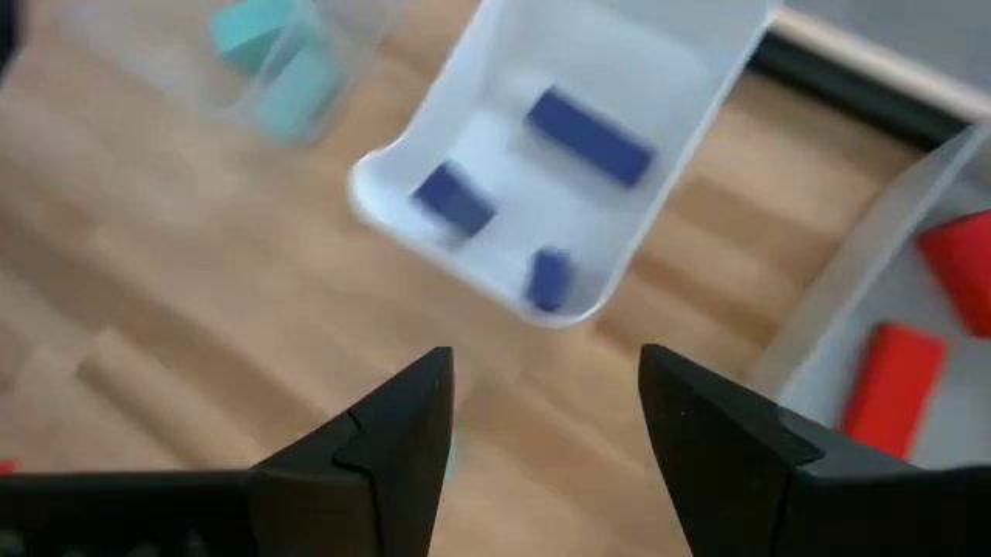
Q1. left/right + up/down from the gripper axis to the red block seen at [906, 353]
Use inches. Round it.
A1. right 8 / down 3

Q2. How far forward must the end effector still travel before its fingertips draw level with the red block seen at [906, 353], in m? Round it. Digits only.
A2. 0.13

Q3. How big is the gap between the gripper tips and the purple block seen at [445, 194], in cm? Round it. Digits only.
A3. 15

